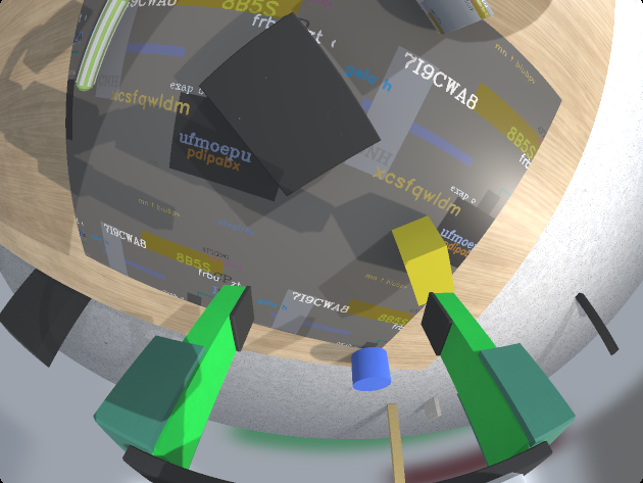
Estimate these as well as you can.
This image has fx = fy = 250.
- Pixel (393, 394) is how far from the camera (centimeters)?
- 192.5 cm
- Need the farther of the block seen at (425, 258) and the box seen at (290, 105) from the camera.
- the block
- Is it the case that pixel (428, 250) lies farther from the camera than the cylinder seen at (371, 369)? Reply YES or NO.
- NO
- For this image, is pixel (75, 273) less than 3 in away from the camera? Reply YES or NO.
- NO
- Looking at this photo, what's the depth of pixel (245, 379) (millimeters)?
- 1758 mm
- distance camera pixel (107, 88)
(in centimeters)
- 10.3 cm
